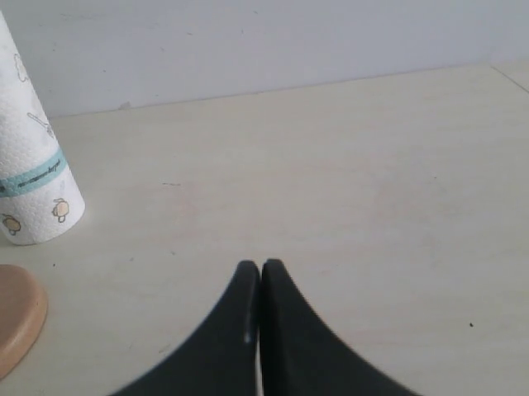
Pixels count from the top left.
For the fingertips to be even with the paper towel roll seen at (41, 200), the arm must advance 10.6 in.
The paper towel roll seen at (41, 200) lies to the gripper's left.
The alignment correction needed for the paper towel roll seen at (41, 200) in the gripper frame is 8.3 in to the left and 3.3 in down.
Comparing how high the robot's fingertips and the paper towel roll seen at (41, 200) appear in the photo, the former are lower.
